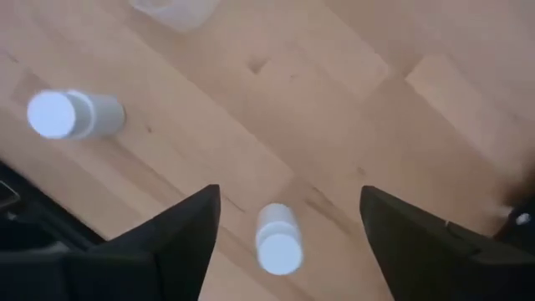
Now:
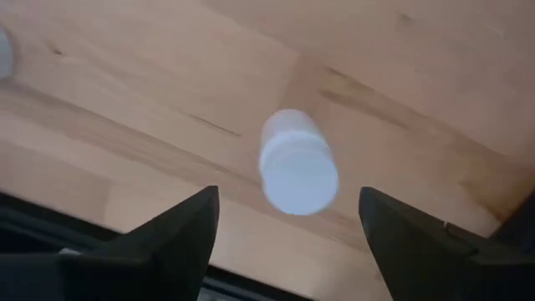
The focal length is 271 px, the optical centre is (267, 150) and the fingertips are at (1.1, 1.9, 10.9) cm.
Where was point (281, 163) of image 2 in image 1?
[270, 243]
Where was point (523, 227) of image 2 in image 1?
out of view
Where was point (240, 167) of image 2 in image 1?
[243, 238]
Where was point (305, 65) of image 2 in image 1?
[298, 180]
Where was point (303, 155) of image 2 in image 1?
[287, 239]
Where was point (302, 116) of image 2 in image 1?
[288, 211]
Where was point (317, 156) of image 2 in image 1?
[291, 242]
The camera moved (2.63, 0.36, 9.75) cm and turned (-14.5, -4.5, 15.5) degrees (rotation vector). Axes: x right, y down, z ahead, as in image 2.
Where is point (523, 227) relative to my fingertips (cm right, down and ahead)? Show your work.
In image 1: out of view, so can't triangulate
Estimated depth ≈ 19.5 cm
Right of the camera ≈ 18.7 cm
Down from the camera ≈ 5.7 cm
From the fingertips = (right, down, depth) - fingertips = (18.7, 5.7, 19.5) - (1.1, 1.9, 10.9) = (17.6, 3.8, 8.6) cm
Between the fingers? no
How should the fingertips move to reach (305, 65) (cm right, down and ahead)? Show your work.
In image 1: (298, 180)
Lens distortion: small
With the camera's turn undone = (298, 180) rotated by (14.5, 4.5, -15.5) degrees = (318, 99)
Parallax in y = 99 - 65 = 34 px
Pixels from centre = 99 - 150 = -51 px
Depth = (focal length · move down - pixels from centre · move ahead) / parallax = (271 · 0.36 - (-51) · 9.75) / 34 = (97.56 - (-497.25)) / 34 = 594.81 / 34 = 17.5 cm
Right of the camera = (x - centre x) · depth / focal length = (305 - 267) · 17.5 / 271 = 2.5 cm
Down from the camera = (y - centre y) · depth / focal length = (65 - 150) · 17.5 / 271 = -5.5 cm
From the fingertips = (right, down, depth) - fingertips = (2.5, -5.5, 17.5) - (1.1, 1.9, 10.9) = (1.4, -7.4, 6.6) cm
Between the fingers? no
